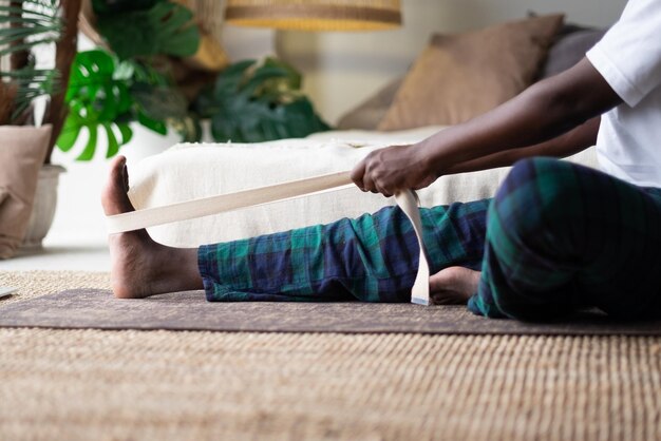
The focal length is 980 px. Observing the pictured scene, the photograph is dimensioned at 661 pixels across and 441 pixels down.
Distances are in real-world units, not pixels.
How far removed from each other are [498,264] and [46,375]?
1.85 feet

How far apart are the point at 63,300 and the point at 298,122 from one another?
6.96 ft

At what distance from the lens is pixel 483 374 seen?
3.51 feet

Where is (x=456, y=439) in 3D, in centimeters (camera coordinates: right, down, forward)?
(11, 19, 84)

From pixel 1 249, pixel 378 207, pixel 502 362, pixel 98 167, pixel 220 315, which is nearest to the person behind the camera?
pixel 502 362

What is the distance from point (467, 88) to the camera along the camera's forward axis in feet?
10.6

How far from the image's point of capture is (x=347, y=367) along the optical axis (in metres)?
1.11

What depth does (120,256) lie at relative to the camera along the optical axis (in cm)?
164

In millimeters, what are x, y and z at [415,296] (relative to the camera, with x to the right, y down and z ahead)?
(131, 118, 1513)

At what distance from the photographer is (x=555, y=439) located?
838 mm

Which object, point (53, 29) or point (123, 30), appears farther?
point (123, 30)

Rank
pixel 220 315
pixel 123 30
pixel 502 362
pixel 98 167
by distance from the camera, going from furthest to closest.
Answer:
pixel 98 167 > pixel 123 30 > pixel 220 315 > pixel 502 362

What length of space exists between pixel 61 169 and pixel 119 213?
1.64 meters

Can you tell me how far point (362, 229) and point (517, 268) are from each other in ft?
1.38

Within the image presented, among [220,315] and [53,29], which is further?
[53,29]

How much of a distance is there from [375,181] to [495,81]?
187cm

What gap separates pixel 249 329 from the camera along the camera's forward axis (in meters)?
1.34

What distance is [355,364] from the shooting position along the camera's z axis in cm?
112

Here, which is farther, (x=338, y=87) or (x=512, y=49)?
(x=338, y=87)

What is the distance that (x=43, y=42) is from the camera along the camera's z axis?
2887mm

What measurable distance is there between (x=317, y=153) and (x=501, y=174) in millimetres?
348

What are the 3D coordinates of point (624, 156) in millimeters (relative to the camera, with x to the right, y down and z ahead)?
(415, -90, 1388)

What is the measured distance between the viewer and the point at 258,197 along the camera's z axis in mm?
1492
